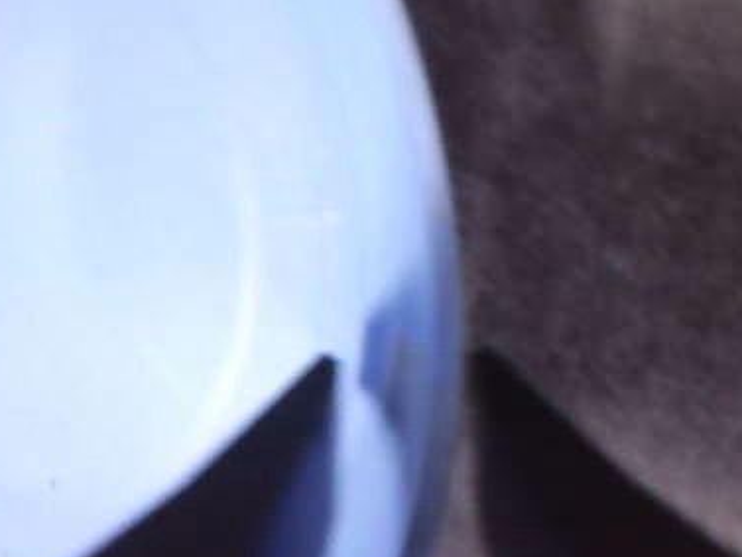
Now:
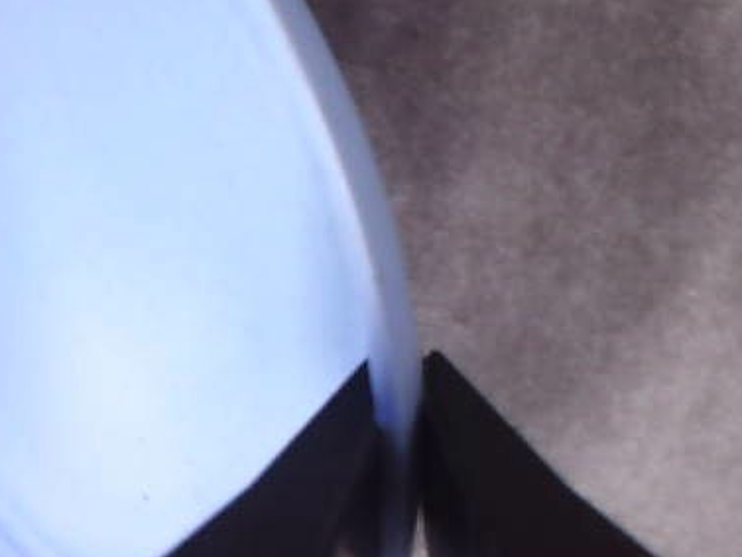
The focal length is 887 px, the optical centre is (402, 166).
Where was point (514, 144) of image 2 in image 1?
[733, 368]
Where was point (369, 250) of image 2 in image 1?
moved
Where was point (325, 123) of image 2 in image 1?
moved
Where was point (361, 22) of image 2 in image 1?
[477, 107]
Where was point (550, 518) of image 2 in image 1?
on the gripper
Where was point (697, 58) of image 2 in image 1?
out of view
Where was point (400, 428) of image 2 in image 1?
on the gripper
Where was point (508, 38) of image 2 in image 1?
out of view
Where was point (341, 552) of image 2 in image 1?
on the gripper
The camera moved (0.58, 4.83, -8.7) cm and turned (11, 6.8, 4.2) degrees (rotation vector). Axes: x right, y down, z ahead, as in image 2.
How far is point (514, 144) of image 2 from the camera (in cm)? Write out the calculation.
Match in image 1: (733, 368)
Lens distortion: small
With the camera's turn undone = (733, 368) rotated by (-11, -6.8, -4.2) degrees = (654, 524)
Shift in y = 524 - 144 = 380 px
Pixels from centre = 524 - 166 = 358 px
Depth = (focal length × move down - pixels from centre × move ahead) / shift = (887 × 4.83 - 358 × (-8.7)) / 380 = (4284.21 - (-3114.6)) / 380 = 7398.81 / 380 = 19.5 cm
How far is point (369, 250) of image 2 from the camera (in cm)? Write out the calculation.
Match in image 1: it moved, so can't triangulate
Depth by eye ≈ 9.7 cm
